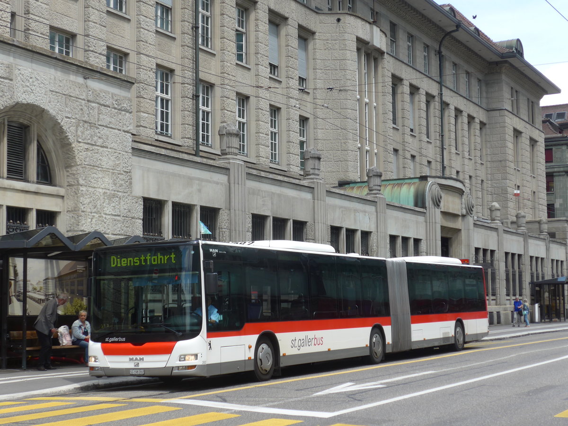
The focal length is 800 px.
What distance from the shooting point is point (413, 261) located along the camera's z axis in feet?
77.4

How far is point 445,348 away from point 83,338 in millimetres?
13188

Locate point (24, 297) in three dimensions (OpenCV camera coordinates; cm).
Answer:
(-579, 187, 1789)

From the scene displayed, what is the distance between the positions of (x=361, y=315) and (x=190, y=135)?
1252cm

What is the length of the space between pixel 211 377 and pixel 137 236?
11.8ft

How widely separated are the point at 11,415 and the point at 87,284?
30.5 ft

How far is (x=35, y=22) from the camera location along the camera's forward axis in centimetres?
2338

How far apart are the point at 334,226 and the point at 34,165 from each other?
1593 cm

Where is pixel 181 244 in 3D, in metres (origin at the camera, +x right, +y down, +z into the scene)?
(-1.85, 0.57, 14.43)

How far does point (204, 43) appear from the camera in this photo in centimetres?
3144

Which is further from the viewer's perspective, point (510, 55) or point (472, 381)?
point (510, 55)

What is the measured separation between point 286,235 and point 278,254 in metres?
12.7

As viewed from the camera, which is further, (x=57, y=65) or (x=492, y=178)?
(x=492, y=178)

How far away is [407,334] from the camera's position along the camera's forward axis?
22.4m

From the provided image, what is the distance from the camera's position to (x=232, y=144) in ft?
86.7

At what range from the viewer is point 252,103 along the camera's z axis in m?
33.9

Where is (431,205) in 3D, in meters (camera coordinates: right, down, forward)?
(7.40, -0.39, 40.12)

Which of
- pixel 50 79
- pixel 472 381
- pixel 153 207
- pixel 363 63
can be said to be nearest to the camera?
pixel 472 381

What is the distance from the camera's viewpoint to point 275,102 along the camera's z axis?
35312 mm

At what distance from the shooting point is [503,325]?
4981 cm

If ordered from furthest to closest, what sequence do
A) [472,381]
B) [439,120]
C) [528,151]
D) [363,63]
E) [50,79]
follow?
[528,151], [439,120], [363,63], [50,79], [472,381]

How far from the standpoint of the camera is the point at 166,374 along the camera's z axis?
13930mm

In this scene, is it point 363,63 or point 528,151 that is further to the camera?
point 528,151
